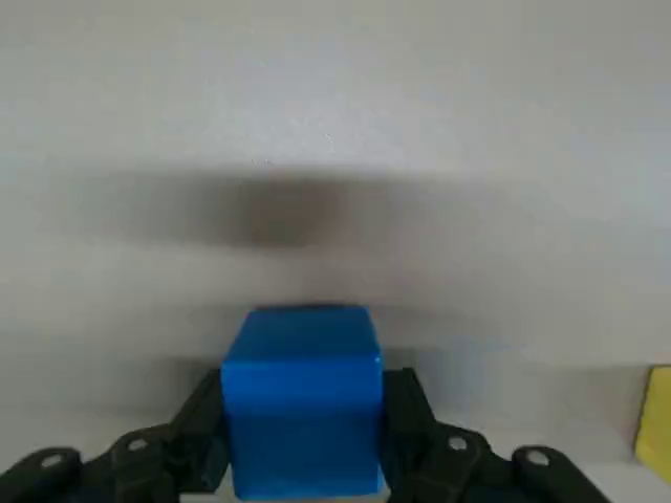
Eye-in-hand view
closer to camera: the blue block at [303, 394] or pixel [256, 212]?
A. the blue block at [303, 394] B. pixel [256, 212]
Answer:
A
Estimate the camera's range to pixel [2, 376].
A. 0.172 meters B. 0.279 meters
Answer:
A
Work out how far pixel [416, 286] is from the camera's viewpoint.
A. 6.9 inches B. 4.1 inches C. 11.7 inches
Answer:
A
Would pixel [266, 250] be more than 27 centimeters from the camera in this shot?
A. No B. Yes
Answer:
A
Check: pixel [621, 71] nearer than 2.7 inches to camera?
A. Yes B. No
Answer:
B
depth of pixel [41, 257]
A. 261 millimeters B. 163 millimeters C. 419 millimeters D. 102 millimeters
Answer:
B
